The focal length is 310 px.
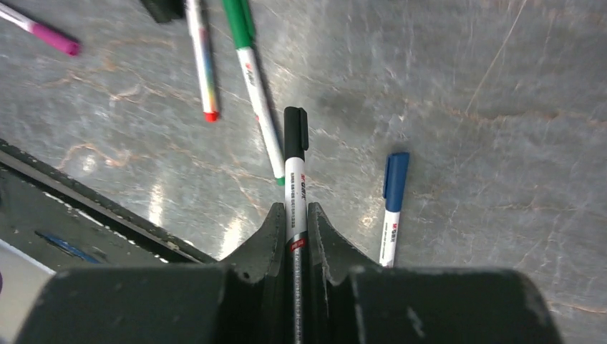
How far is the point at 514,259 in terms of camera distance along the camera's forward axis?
0.683 feet

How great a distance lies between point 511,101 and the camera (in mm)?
176

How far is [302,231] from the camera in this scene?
0.106 m

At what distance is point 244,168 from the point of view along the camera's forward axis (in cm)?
24.9

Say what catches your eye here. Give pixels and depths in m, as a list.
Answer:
- black marker [295, 165]: 0.155 m

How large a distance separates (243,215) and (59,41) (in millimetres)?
206

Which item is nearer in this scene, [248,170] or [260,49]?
[260,49]

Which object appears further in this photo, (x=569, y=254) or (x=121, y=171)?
(x=121, y=171)

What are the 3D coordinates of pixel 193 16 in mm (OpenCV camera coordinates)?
(-73, -106, 207)

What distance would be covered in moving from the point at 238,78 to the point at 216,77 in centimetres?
1.8

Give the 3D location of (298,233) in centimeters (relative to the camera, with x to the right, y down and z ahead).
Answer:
(-0.1, 2.0, 10.4)

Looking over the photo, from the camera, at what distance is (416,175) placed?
0.208 metres

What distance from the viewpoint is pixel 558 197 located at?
186 mm

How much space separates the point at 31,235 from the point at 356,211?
0.400m

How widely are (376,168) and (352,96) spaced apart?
0.172 feet

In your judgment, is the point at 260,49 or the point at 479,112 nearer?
the point at 479,112

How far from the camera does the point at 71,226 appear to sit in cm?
34.6

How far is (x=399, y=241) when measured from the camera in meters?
0.230
